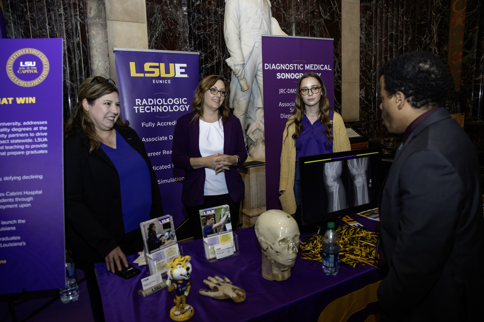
Query: Which one is more in the foreground, the plastic water bottle @ [330, 251] or the woman in black blazer @ [104, 181]?
Result: plastic water bottle
Query: Which one is more in the foreground, the brochure with student photo @ [159, 243] or the computer monitor @ [339, 183]?
Result: brochure with student photo
Query: The plastic skull model @ [277, 243] — depth? (Unit: cm) Number only.
Result: 129
Query: would the woman in black blazer @ [104, 181] be more than 27cm across
Result: Yes.
Query: Is the width of the brochure with student photo @ [159, 243] above 6cm?
Result: Yes.
Query: In the real world which is larger: the plastic skull model @ [277, 243] or the brochure with student photo @ [159, 243]?
Result: plastic skull model
Query: I'm about to grab the plastic water bottle @ [330, 251]. How wide is it? (Unit: cm) Number only.
Result: 6
